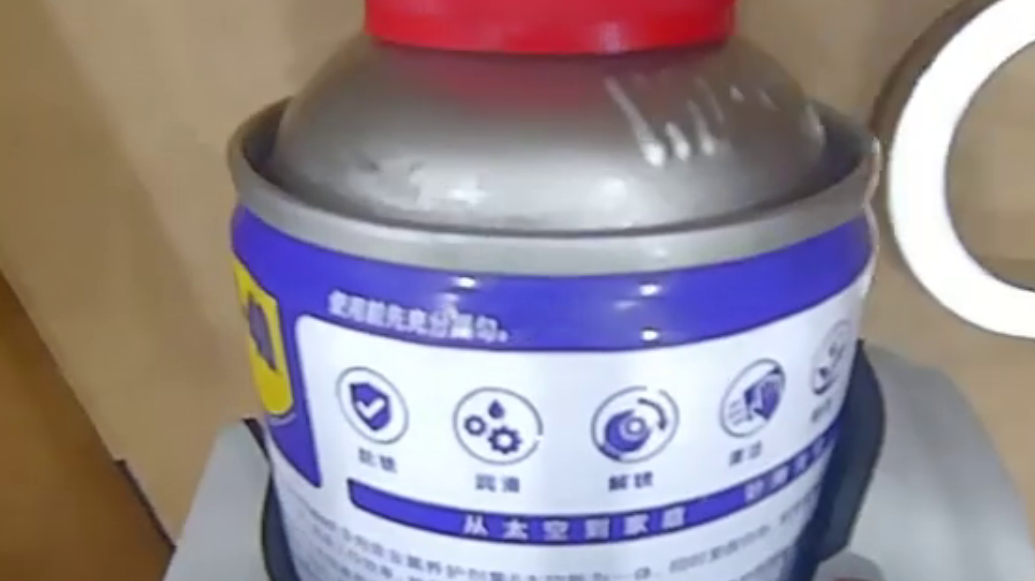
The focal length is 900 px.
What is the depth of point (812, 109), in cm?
8.7
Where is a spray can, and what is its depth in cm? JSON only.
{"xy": [555, 252], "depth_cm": 6.8}
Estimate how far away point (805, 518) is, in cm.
9.1
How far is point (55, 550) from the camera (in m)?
0.17
